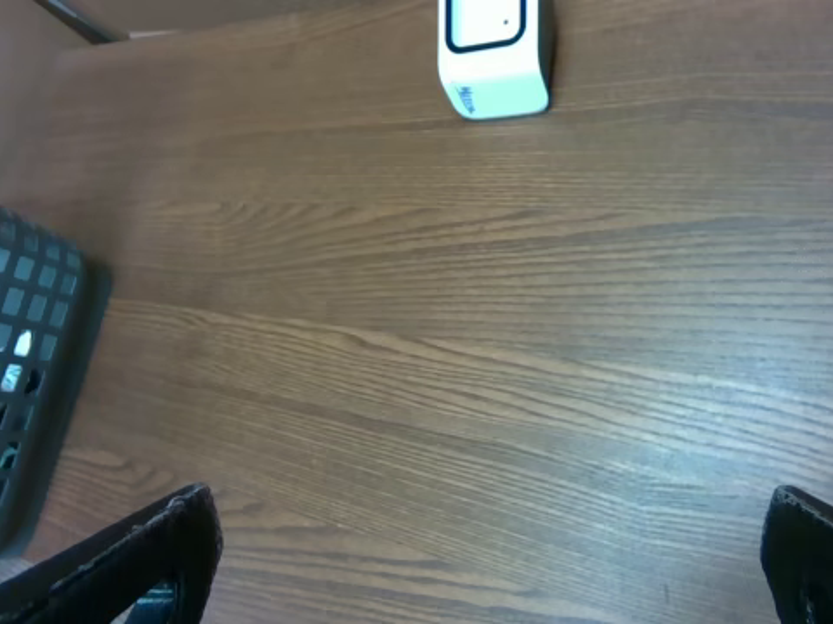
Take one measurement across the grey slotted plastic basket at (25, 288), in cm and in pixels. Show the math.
Actual size ≈ 33.2 cm
Edge pixels: (23, 221), (23, 543)
Apparent size = 543 - 221 = 322 px
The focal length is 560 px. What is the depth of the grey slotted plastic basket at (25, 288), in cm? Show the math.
Distance = focal length · actual size / apparent size = 560 · 33.2 / 322 = 57.7 cm
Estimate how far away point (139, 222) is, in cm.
67.2
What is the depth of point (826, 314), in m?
0.367
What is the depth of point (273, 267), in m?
0.566
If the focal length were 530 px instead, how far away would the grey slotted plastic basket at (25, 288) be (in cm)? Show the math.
Distance = focal length · actual size / apparent size = 530 · 33.2 / 322 = 54.6 cm
